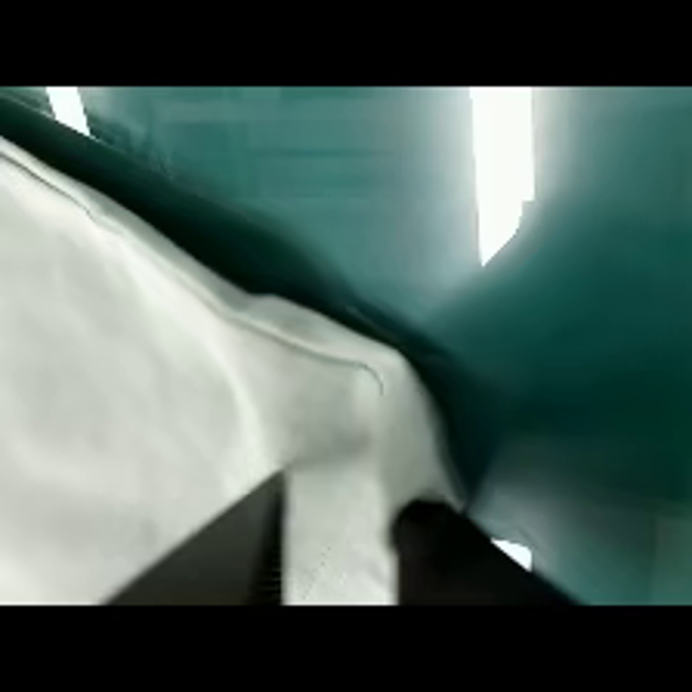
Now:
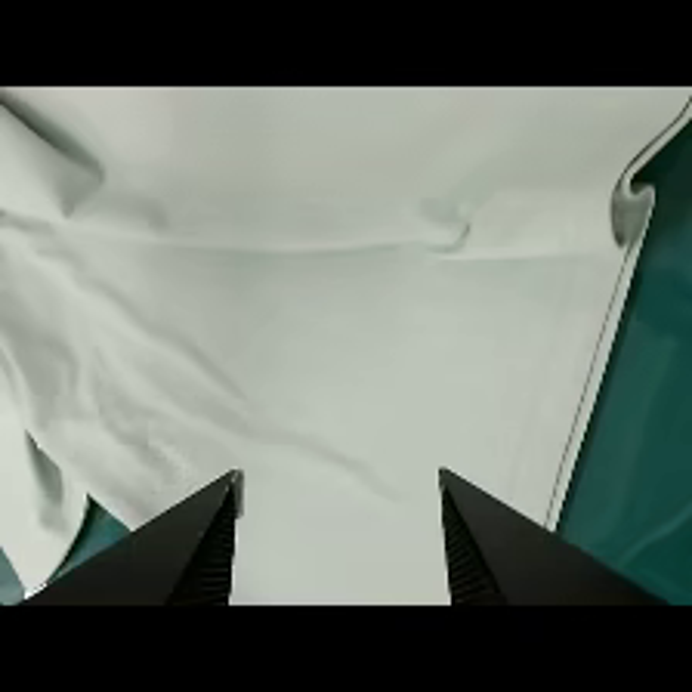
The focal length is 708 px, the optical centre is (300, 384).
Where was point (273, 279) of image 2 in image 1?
out of view
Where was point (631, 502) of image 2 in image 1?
out of view
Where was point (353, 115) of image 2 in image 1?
out of view
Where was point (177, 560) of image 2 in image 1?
on the gripper
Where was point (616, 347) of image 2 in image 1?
out of view
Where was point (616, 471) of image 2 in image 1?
out of view
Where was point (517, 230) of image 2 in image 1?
out of view
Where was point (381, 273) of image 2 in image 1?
out of view
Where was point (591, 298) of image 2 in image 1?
out of view
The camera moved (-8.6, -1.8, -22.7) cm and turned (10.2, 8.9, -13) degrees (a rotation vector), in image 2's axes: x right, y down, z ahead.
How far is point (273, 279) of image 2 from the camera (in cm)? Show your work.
Match in image 1: out of view, so can't triangulate
Depth ≈ 44.2 cm
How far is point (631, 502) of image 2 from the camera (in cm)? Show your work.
Match in image 1: out of view, so can't triangulate
Depth ≈ 36.7 cm
